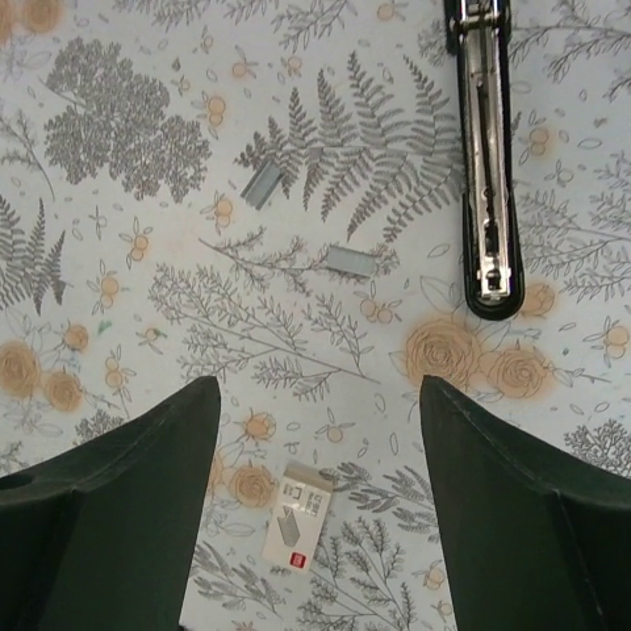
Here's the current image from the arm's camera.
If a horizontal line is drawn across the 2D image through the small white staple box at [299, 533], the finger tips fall above it.
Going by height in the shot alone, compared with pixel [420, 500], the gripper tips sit higher.
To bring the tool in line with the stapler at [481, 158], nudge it right.
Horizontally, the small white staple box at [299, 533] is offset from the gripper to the left.
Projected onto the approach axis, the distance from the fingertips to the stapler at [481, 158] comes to 13.5 centimetres.
